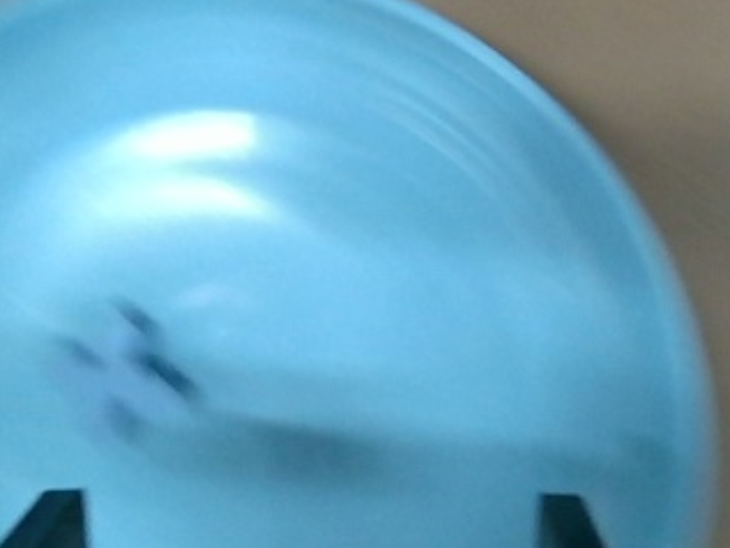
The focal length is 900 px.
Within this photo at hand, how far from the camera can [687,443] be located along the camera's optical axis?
178 mm

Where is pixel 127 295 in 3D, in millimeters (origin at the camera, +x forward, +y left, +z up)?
(197, 52, -5)

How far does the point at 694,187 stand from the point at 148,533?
0.145 m

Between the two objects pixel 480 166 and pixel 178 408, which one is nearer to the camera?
pixel 480 166

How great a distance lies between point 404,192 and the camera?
0.609ft

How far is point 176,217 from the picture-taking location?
0.193m

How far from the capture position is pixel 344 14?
167mm

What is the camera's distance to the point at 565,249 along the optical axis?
0.180 metres

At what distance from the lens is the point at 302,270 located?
7.62 inches

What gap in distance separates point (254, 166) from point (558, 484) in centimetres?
9.4

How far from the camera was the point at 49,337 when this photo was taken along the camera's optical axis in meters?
0.199

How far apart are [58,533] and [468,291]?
92 millimetres

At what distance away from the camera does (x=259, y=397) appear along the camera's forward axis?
0.655 ft

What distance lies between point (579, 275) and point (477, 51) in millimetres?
50

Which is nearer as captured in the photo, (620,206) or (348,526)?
(620,206)

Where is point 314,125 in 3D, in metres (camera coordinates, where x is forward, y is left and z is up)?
(0.183, 0.010, 0.031)

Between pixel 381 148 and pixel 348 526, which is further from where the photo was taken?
pixel 348 526

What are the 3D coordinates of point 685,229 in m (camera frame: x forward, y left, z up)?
(0.194, -0.070, 0.010)

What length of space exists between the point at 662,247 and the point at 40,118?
0.445 ft

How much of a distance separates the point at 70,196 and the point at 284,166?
0.047 meters

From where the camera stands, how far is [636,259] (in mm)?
172
